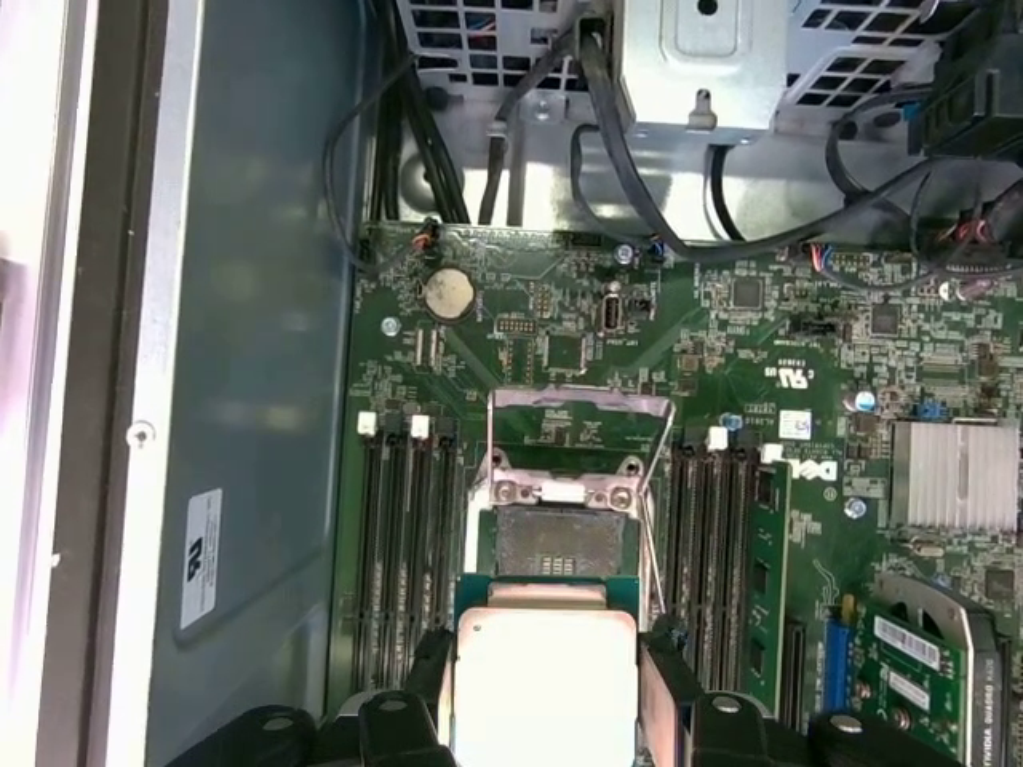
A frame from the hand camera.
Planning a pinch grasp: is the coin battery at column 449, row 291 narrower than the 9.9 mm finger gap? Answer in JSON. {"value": false}
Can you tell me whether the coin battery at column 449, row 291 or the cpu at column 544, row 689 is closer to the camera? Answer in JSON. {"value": "cpu"}
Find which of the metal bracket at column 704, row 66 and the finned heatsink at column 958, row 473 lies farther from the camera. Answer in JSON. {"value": "finned heatsink"}
